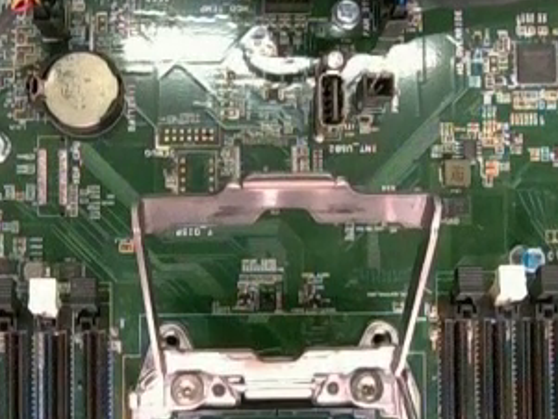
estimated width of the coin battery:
2 centimetres
